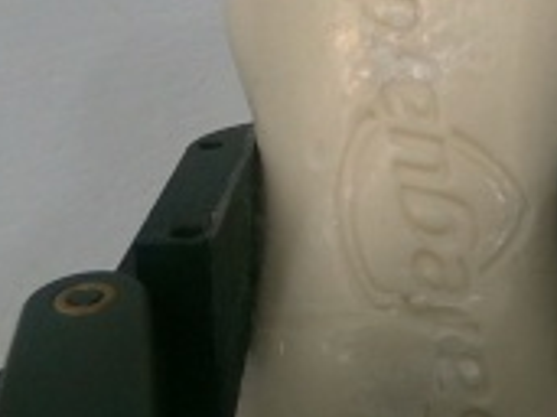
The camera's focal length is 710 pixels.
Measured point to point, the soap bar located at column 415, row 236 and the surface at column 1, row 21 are 4.6 inches apart.
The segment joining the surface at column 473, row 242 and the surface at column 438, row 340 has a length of 0.4 inches.
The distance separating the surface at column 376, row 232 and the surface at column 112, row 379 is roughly 1.2 inches.
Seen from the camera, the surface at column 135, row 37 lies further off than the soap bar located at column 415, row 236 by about 3.1 inches.
